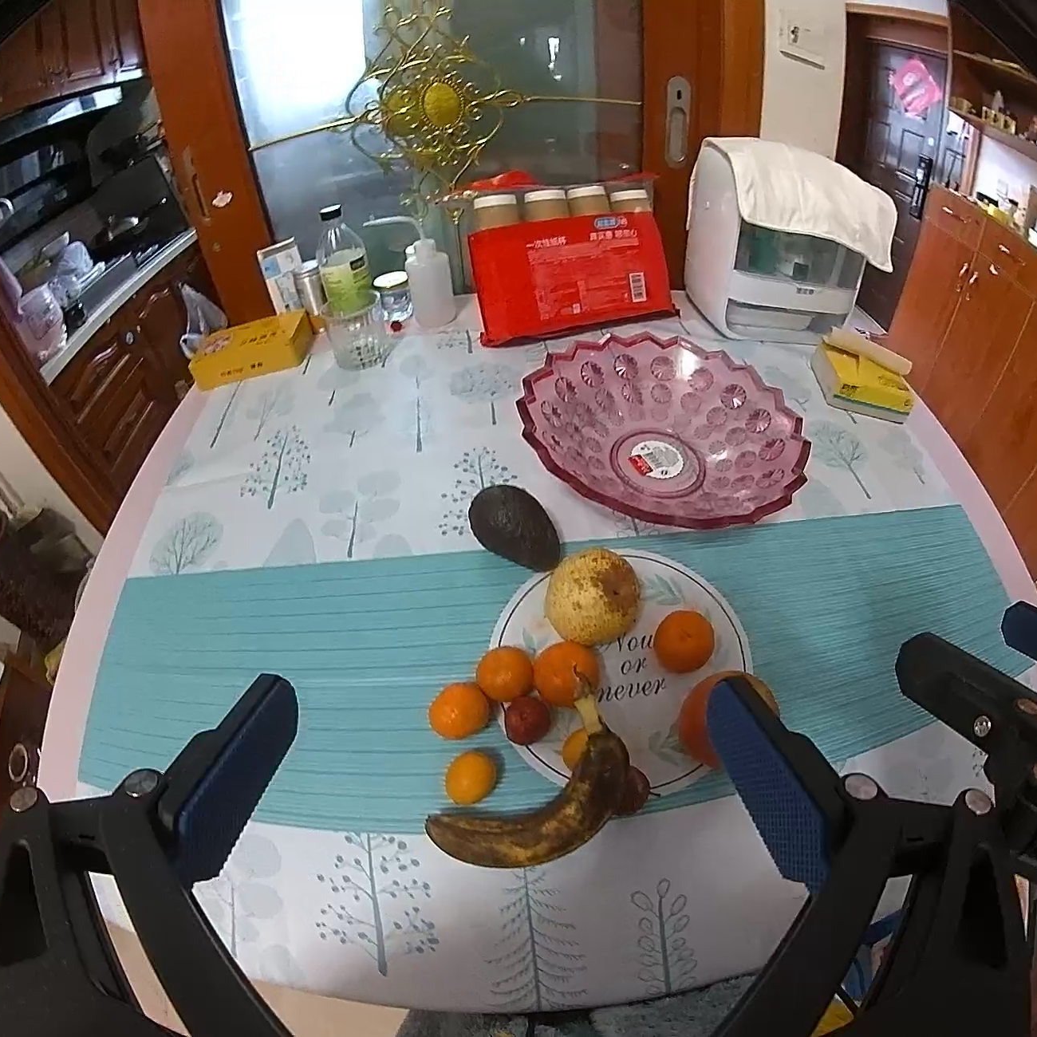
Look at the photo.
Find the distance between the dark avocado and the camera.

The dark avocado sits about 38.2 cm away.

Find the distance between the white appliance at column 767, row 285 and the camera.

The white appliance at column 767, row 285 sits about 52.1 cm away.

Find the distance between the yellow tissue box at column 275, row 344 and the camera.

The yellow tissue box at column 275, row 344 sits about 60.8 cm away.

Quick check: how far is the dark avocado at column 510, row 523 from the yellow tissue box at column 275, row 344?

Best guess: 47.7 cm.

